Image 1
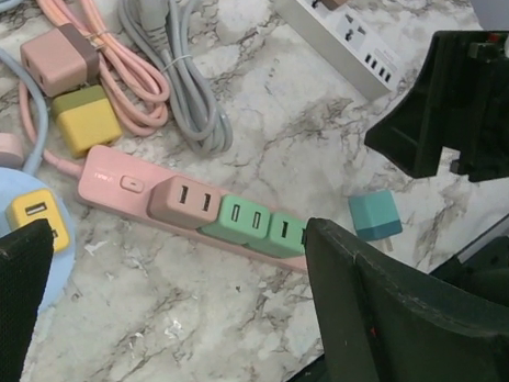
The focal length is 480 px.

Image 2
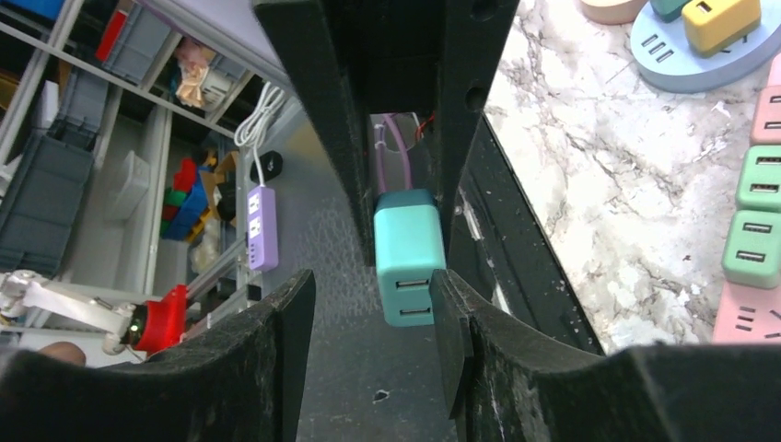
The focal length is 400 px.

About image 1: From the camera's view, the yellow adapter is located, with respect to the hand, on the left.
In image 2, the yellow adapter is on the right.
